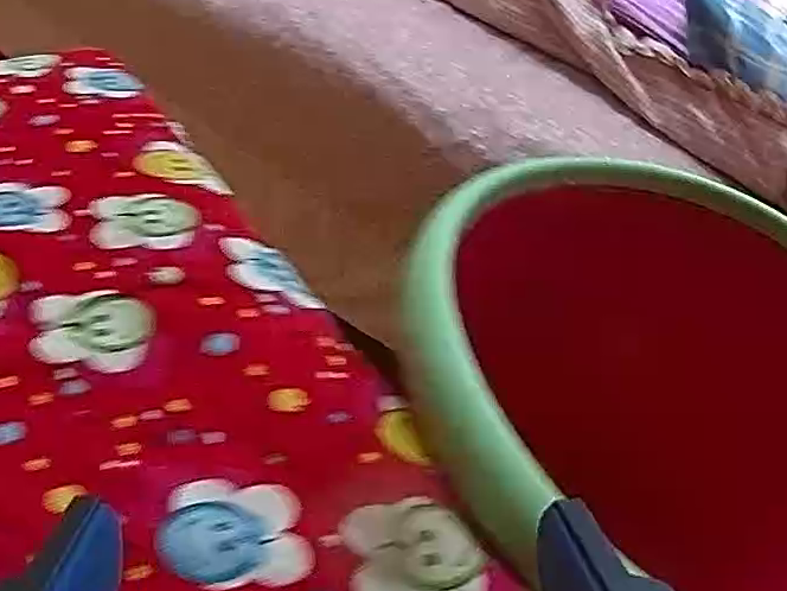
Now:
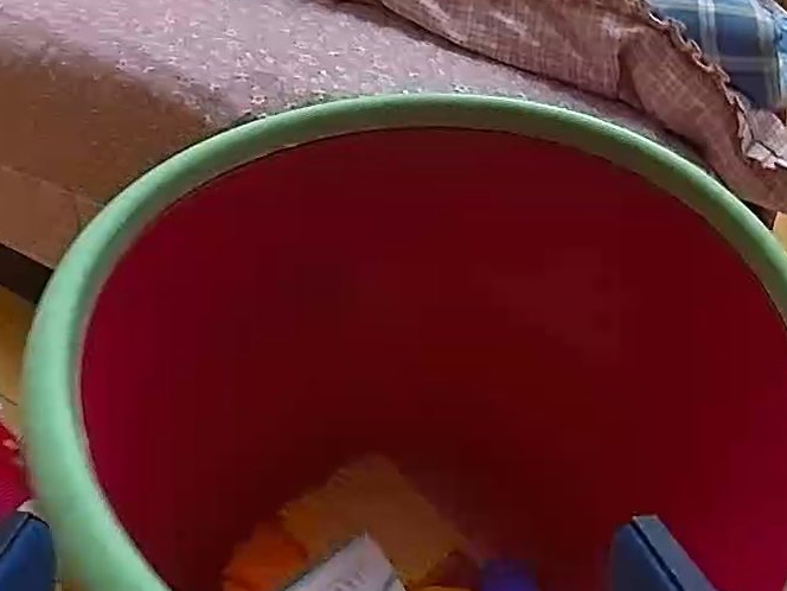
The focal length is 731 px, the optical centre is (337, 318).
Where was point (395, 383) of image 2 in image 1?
[576, 396]
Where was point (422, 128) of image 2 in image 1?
[667, 196]
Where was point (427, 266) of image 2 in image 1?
[637, 304]
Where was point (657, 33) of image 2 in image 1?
out of view
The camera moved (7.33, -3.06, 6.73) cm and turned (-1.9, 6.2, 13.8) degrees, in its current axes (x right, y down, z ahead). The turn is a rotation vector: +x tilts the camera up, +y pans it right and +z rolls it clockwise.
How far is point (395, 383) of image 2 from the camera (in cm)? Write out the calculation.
In image 1: (576, 396)
Lens distortion: too large to triangulate
Depth ≈ 36.6 cm
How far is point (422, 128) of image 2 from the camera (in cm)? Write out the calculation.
In image 1: (667, 196)
Lens distortion: too large to triangulate
Depth ≈ 27.7 cm
